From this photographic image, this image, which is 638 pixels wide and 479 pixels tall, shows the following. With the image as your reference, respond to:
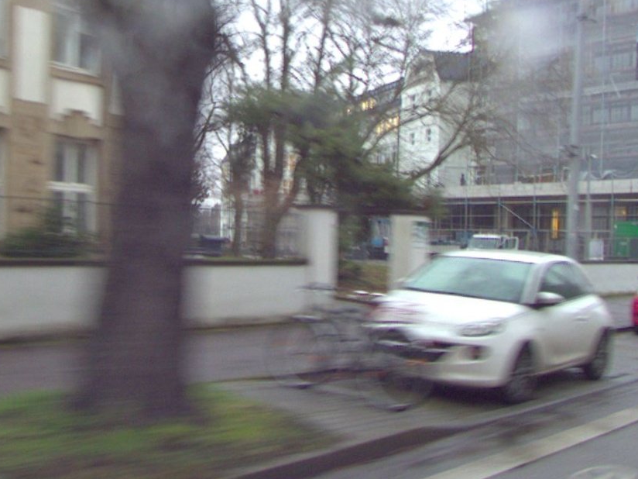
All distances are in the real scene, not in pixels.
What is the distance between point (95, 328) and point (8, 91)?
11538 mm

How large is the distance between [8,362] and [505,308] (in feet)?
16.7

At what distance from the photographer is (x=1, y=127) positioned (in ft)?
49.7

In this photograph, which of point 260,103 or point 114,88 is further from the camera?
point 260,103

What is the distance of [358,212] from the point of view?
65.8ft

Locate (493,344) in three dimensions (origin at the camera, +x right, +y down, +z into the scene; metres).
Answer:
(1.60, 0.97, 7.87)

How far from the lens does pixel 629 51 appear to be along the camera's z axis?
60884 millimetres

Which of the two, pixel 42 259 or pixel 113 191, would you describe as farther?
pixel 42 259

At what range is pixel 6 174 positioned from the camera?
15102 mm

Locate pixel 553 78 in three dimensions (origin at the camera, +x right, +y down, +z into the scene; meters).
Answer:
(9.59, -6.55, 35.45)

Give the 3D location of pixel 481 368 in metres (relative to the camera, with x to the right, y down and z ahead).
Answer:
(1.51, 1.20, 7.94)

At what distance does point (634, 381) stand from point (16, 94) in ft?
39.5

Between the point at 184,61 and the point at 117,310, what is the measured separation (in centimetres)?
170

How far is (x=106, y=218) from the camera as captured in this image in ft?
17.3

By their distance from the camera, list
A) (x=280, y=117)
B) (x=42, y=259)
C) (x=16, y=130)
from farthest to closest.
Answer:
1. (x=280, y=117)
2. (x=16, y=130)
3. (x=42, y=259)

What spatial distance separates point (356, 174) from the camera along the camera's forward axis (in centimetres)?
2171

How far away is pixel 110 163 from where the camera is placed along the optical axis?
17.4 feet

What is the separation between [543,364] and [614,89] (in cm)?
5879

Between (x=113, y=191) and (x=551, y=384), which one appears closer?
(x=113, y=191)

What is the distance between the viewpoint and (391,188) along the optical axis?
20696 millimetres

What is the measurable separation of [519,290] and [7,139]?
35.8 feet

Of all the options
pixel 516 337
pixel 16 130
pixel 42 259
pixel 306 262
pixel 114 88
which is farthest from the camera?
pixel 16 130

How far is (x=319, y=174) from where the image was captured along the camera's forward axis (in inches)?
815
